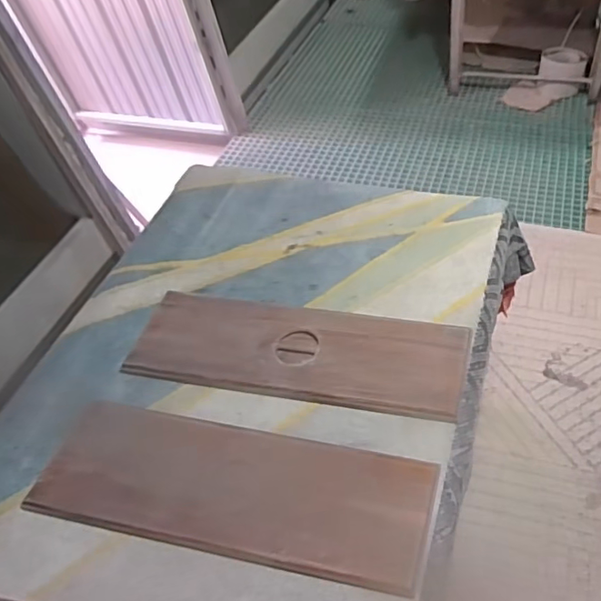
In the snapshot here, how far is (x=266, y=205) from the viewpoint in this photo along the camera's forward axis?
1156mm

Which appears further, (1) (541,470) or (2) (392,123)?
(2) (392,123)

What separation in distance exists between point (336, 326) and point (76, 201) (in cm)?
136.6

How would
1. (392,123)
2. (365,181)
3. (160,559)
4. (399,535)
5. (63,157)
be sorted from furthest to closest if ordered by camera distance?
(392,123) > (365,181) > (63,157) > (160,559) > (399,535)

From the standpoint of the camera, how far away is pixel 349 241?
1040 millimetres

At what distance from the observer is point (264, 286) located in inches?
38.81

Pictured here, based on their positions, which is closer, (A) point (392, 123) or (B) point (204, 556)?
(B) point (204, 556)

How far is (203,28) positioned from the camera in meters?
2.417

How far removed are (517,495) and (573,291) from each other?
0.828 m

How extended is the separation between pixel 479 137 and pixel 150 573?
2357 mm

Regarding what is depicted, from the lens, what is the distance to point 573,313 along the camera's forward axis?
64.59 inches

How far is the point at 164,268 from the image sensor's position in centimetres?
107.7

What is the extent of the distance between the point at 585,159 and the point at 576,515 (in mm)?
1684

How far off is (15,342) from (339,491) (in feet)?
4.700

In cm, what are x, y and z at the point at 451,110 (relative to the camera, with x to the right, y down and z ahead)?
(78.5, -95.1, 260.8)

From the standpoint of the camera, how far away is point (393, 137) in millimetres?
2533

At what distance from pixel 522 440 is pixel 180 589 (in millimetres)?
1073

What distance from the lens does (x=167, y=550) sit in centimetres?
69.1

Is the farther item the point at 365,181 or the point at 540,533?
the point at 365,181

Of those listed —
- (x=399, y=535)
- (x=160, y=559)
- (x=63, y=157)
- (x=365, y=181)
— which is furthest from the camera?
(x=365, y=181)

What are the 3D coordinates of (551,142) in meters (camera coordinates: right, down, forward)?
(1.201, -0.754, 2.328)

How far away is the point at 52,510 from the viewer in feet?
2.500

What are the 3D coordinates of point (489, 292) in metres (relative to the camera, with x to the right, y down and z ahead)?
(0.347, -0.016, 0.885)
